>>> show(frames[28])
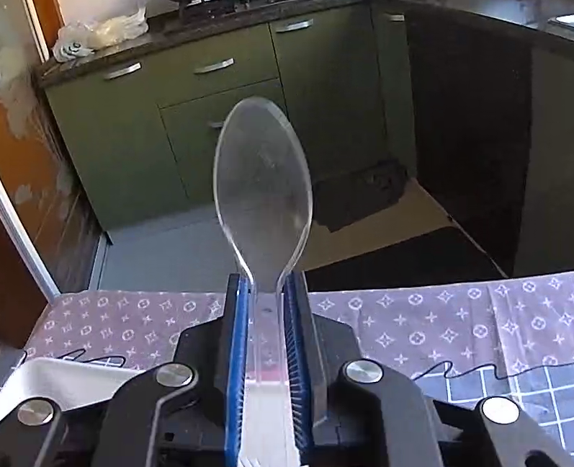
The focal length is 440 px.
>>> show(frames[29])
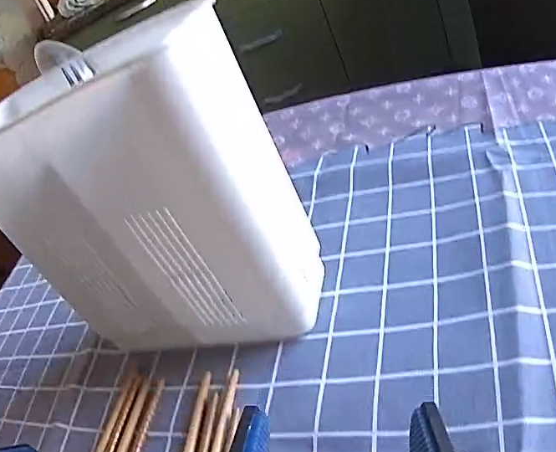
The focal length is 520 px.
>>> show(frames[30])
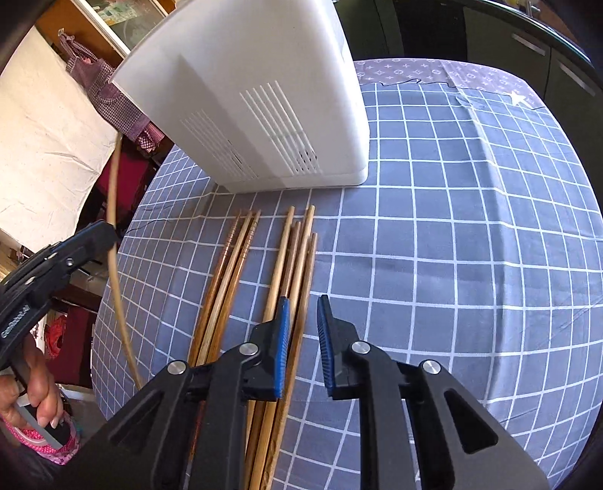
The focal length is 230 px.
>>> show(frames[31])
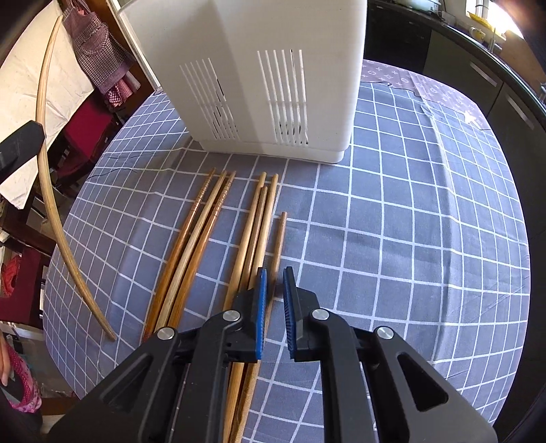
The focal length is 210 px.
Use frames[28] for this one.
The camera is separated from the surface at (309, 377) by 8.6 centimetres.
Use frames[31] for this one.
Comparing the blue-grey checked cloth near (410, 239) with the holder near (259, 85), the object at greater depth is the blue-grey checked cloth.
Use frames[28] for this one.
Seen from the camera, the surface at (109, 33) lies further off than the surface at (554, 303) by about 122.0 centimetres.
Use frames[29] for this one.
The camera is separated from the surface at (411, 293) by 24.8 centimetres.
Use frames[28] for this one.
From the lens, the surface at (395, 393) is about 7.8 centimetres away.
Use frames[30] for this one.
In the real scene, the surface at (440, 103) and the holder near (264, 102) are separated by 18.6 centimetres, point to point.
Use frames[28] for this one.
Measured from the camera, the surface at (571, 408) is 24.8 centimetres away.
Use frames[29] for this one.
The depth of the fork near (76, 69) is 22.3 centimetres.
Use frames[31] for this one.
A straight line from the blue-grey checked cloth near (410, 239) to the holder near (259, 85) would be 14.2 centimetres long.
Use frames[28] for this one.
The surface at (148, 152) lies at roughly 164.9 centimetres from the camera.
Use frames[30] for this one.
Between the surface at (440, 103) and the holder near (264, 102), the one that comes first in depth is the holder near (264, 102).
